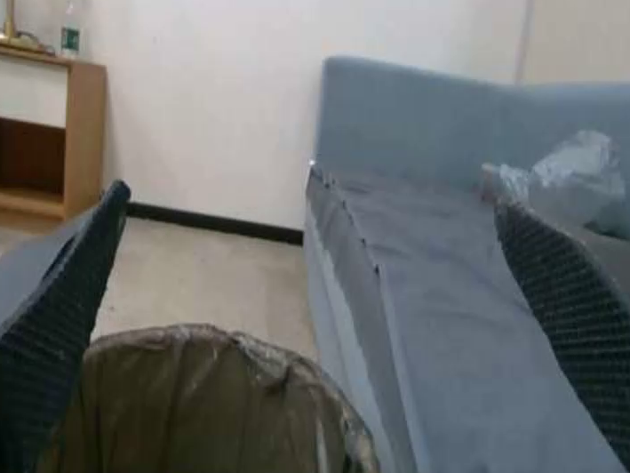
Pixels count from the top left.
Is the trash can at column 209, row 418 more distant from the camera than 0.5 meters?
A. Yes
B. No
B
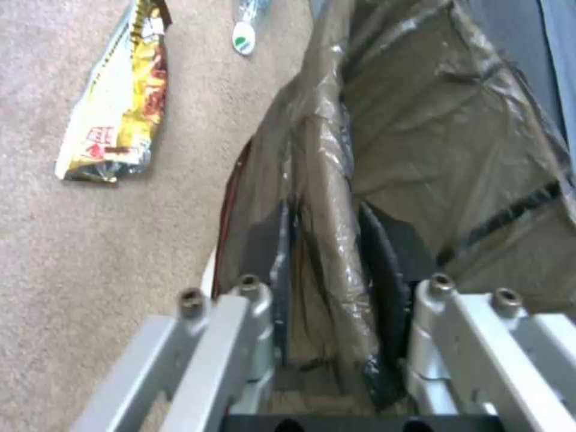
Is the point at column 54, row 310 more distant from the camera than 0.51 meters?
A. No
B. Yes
A
